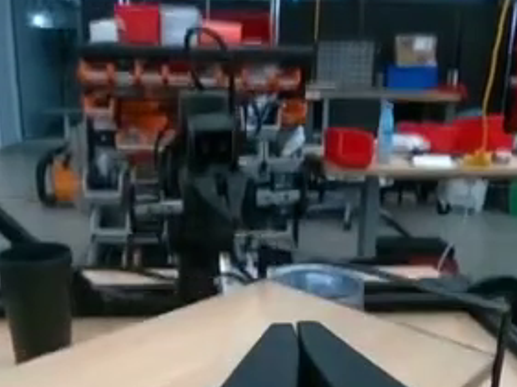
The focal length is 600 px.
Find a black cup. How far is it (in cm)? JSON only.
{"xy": [34, 262], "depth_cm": 58.1}
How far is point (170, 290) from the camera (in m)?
0.825
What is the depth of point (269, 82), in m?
2.308
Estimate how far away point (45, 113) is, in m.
5.338
